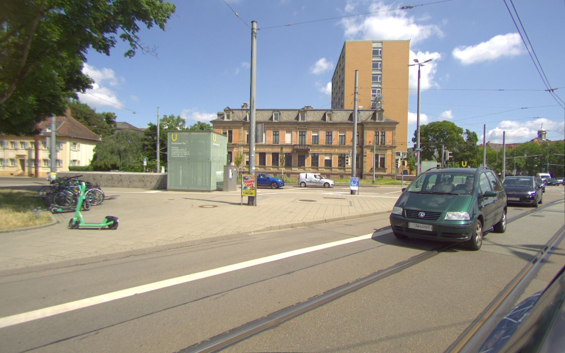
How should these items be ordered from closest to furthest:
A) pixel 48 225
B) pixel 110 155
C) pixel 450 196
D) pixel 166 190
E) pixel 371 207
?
pixel 450 196 → pixel 48 225 → pixel 371 207 → pixel 166 190 → pixel 110 155

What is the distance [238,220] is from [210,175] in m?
12.1

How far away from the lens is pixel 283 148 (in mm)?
57355

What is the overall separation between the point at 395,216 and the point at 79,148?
66.4m

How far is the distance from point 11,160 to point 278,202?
66.7 metres

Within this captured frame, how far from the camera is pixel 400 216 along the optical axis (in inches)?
259

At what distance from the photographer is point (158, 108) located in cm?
5457

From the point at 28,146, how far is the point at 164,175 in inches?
1945

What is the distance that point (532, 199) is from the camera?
15025mm

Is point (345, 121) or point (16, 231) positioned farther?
point (345, 121)

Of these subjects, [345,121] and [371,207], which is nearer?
[371,207]

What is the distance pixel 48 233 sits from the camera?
22.1 feet

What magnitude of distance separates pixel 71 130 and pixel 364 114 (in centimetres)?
5761

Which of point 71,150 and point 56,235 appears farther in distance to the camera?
point 71,150

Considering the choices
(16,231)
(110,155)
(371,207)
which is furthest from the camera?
(110,155)

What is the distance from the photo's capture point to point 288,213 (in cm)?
1022

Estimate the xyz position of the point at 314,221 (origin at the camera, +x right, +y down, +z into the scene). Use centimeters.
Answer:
(110, 144, 904)

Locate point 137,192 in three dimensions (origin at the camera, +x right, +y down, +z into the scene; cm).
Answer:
(-944, 127, 1955)

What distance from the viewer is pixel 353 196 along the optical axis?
18.6 metres

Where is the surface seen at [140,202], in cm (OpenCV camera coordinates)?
(-638, 130, 1350)

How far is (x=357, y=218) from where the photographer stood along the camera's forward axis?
1026cm

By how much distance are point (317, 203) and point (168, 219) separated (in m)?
6.91

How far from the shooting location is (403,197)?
22.9 feet
